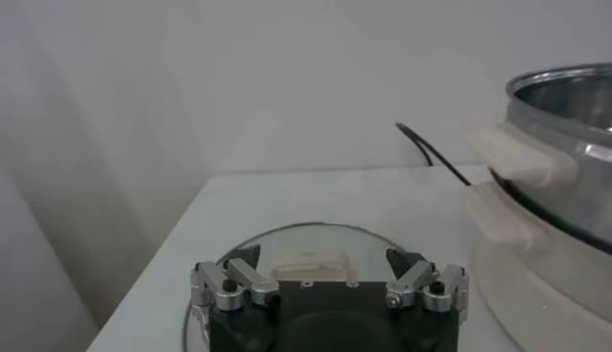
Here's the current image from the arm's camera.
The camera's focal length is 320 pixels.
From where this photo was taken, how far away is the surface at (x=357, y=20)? The surface at (x=357, y=20) sits about 50.8 centimetres away.
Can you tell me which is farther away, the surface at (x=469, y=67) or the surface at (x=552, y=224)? The surface at (x=469, y=67) is more distant.
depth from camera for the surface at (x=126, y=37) It's about 53.4 centimetres away.
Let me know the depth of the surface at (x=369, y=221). Somewhere near 47.5 centimetres.
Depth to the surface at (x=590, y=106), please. It's roughly 34.0 centimetres from the lens.
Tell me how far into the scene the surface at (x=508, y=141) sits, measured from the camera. The depth is 24.3 centimetres.
